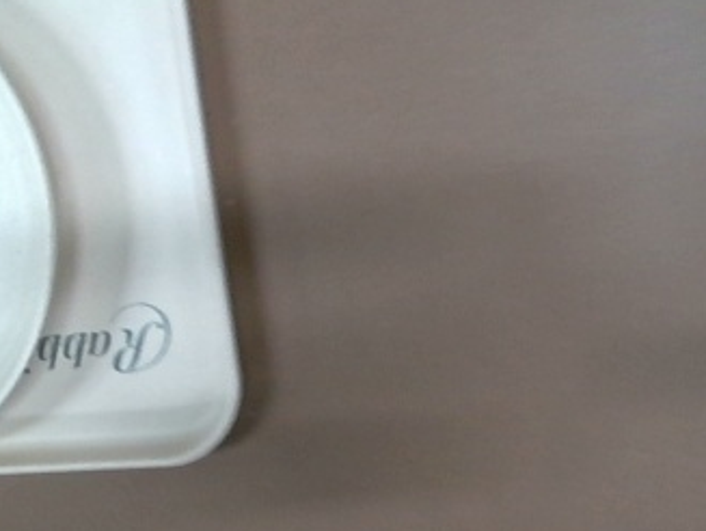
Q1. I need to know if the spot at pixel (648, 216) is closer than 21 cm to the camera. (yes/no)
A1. no

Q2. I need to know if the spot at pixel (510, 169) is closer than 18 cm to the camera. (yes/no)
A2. no

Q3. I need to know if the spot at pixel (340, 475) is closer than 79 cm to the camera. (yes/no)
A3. yes

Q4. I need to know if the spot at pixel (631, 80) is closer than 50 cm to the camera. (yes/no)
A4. yes

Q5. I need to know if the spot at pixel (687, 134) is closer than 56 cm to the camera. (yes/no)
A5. yes

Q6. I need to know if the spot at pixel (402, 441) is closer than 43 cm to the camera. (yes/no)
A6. yes

